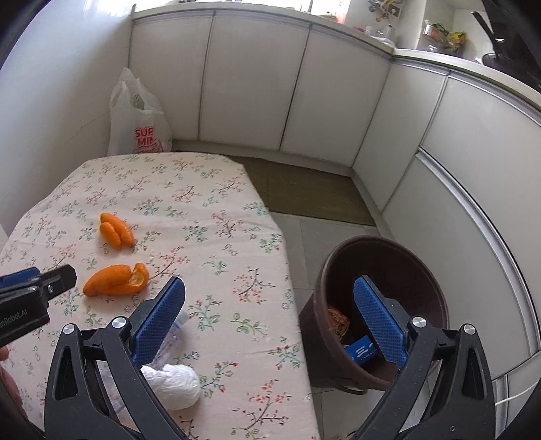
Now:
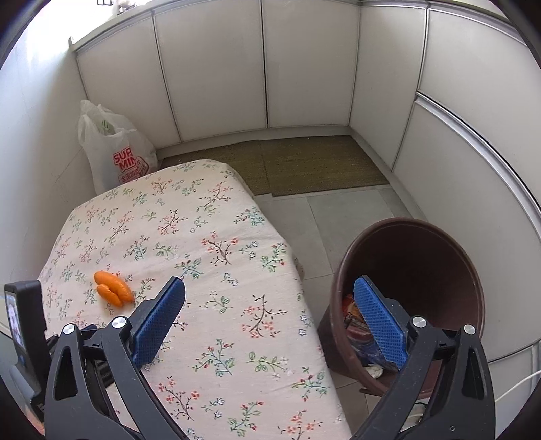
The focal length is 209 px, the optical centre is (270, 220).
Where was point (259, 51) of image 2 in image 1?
[293, 79]
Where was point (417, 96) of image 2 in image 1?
[418, 151]
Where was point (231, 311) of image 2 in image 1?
[226, 275]
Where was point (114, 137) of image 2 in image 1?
[142, 113]
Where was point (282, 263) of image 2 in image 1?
[277, 248]
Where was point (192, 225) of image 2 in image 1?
[206, 201]
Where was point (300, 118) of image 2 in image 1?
[310, 149]
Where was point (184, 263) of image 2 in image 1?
[192, 227]
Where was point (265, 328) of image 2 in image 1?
[253, 295]
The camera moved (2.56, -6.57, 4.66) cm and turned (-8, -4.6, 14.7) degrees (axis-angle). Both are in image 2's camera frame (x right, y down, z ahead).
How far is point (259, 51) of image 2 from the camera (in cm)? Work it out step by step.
In image 1: (293, 79)
Lens distortion: too large to triangulate
Estimated depth ≈ 60.3 cm
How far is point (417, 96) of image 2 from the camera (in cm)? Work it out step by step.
In image 1: (418, 151)
Lens distortion: too large to triangulate
Estimated depth ≈ 42.5 cm
